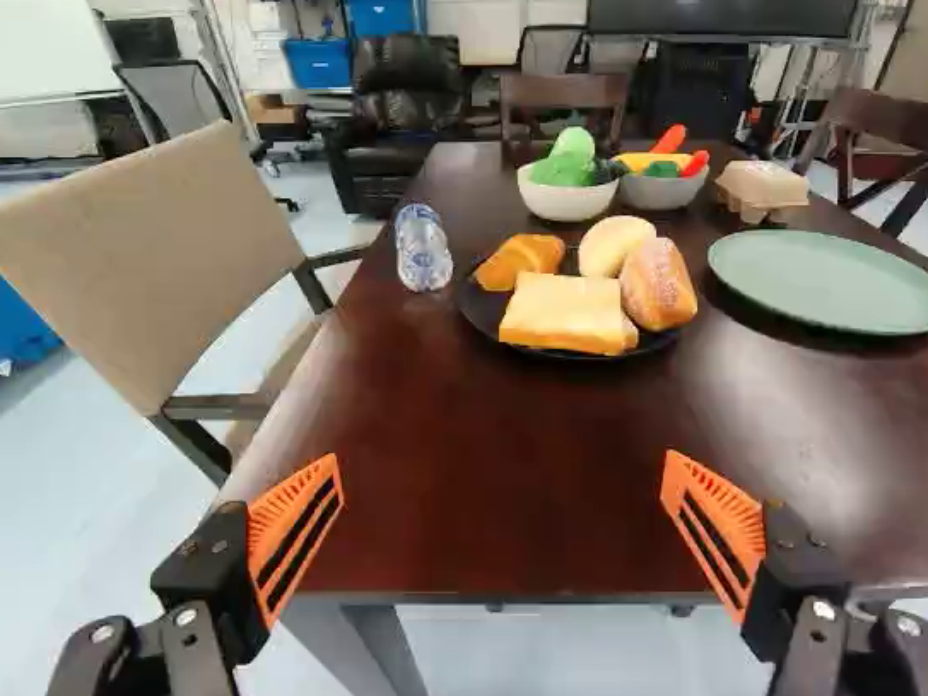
Prompt: In a left-right mirrored copy of this photo, which side shows the round bun, left or right?
A. right
B. left
Response: B

Prompt: To make the bottle at (424, 248)'s bounding box enclose the toast as well, do you extend it on the right or left side?
A. right
B. left
Response: A

